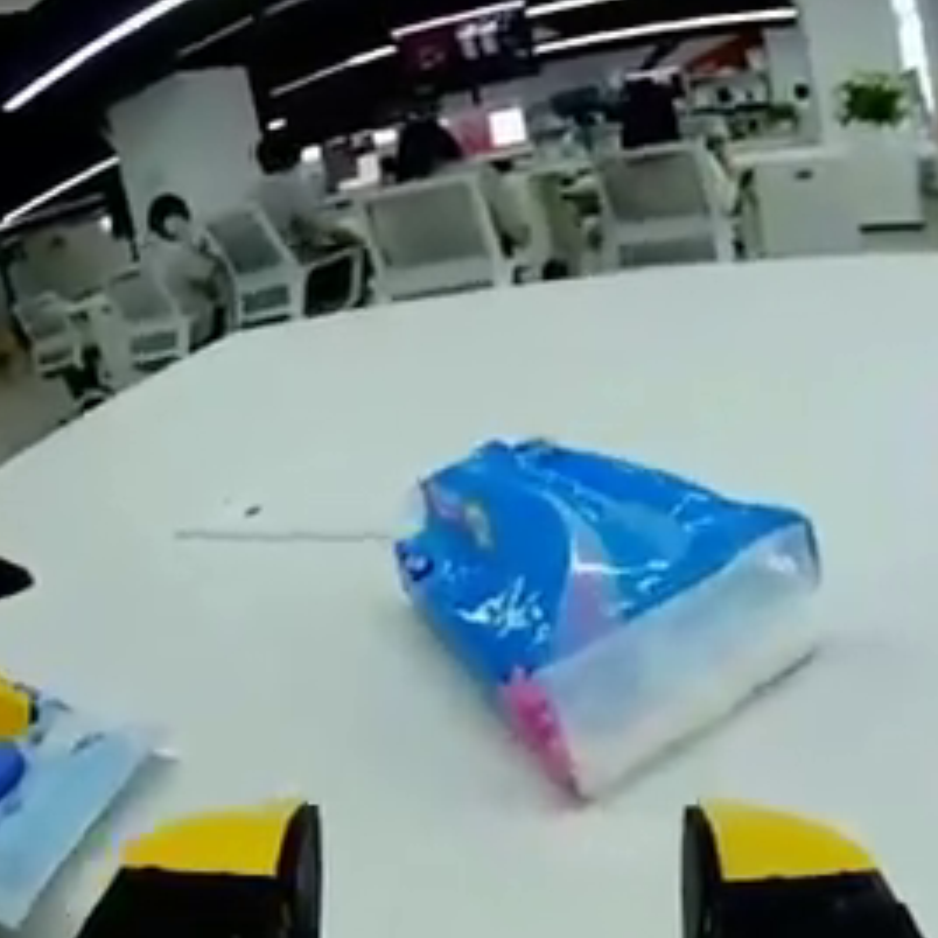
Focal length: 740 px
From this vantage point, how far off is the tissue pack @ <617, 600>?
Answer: 0.197 meters.
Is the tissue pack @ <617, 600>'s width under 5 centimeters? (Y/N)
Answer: N.
